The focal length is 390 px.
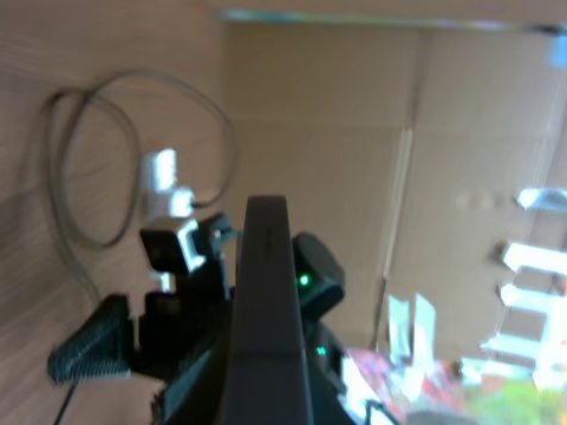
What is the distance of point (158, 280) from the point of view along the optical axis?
2.133 feet

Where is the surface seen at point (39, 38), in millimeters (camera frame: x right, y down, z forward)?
(-223, -159, 339)

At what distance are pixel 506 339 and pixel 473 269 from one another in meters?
0.22

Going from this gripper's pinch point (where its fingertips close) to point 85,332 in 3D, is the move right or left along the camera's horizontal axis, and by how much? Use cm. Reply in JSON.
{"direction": "left", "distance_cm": 14.0}

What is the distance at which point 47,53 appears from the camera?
0.35m

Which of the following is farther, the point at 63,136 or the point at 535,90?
the point at 535,90

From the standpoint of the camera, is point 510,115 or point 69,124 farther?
point 510,115

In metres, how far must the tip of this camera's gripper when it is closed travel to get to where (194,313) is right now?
0.22

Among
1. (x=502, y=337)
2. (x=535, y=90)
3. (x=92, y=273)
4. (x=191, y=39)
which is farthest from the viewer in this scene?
(x=502, y=337)

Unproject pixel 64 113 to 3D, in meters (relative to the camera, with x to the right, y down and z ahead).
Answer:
(-0.224, -0.101, 0.381)

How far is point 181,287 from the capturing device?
1.007ft

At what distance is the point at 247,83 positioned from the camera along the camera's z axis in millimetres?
898

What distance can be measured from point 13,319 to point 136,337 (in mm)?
126

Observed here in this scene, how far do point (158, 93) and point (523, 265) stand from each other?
902mm

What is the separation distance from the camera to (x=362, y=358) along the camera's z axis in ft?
3.51

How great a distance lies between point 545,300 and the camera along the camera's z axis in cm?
95.8

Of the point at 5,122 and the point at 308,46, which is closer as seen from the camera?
the point at 5,122

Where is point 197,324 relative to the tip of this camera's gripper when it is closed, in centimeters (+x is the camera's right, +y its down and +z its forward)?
(-6.1, 5.2, 19.7)

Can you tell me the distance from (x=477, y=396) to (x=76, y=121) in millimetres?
1168

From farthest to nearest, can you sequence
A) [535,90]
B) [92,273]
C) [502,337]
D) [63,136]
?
[502,337] > [535,90] > [92,273] > [63,136]

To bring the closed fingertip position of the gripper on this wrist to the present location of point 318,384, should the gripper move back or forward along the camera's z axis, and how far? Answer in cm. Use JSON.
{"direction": "back", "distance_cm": 2.9}

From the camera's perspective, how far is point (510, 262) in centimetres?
93.9

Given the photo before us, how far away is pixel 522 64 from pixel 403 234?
439 millimetres

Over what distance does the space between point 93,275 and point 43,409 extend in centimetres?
14.8

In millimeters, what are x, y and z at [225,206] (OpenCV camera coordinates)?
(-153, -17, 997)

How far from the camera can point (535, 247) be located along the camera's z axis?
921mm

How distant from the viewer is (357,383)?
0.42m
